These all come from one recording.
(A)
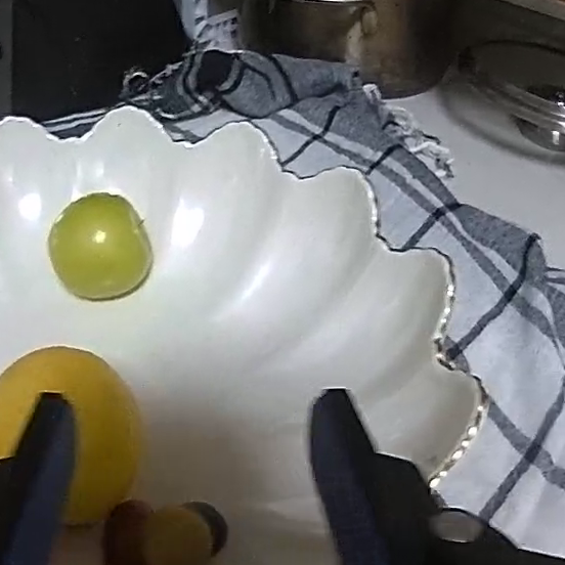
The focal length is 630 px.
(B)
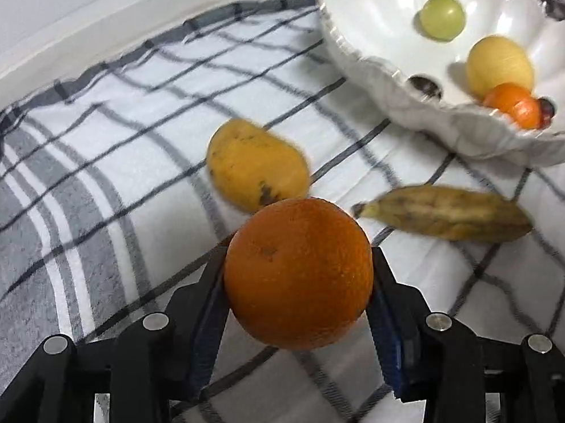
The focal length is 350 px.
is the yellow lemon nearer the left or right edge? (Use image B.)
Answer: right
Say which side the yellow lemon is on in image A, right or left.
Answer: left
